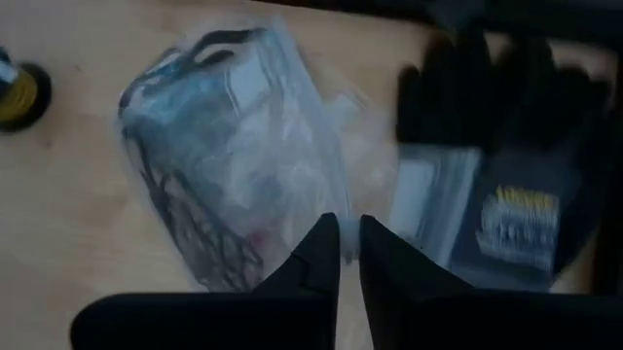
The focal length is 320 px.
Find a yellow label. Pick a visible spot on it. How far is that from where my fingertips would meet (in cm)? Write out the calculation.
Where the fingertips would meet: pixel (345, 230), depth ≈ 10.9 cm
Yellow label: pixel (515, 224), depth ≈ 18.3 cm
Forward = object depth − fingertip depth = 18.3 − 10.9 = 7.4 cm
Right of the fingertips ≈ 10.6 cm
Down from the fingertips ≈ 0.9 cm
Distance = √(forward² + right² + down²) = √(7.4² + 10.6² + 0.9²) = 13.0 cm
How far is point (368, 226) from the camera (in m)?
0.093
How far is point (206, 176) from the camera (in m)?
0.220
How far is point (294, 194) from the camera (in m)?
0.215
